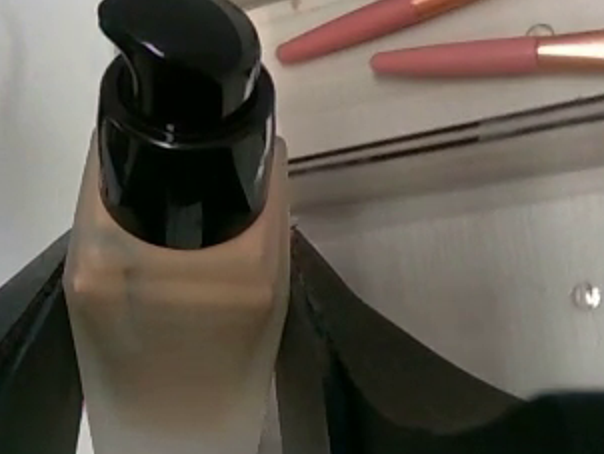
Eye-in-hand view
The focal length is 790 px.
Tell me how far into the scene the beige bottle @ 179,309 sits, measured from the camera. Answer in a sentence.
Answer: The beige bottle @ 179,309 lies at roughly 109 millimetres from the camera.
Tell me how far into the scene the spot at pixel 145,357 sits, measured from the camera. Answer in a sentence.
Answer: The spot at pixel 145,357 lies at roughly 120 millimetres from the camera.
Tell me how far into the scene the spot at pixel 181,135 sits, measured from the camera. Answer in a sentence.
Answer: The spot at pixel 181,135 lies at roughly 94 millimetres from the camera.
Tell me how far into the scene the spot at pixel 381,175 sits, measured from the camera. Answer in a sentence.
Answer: The spot at pixel 381,175 lies at roughly 259 millimetres from the camera.
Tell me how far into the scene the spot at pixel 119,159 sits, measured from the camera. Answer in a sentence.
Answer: The spot at pixel 119,159 lies at roughly 98 millimetres from the camera.
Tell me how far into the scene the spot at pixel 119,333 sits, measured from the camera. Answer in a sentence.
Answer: The spot at pixel 119,333 lies at roughly 115 millimetres from the camera.
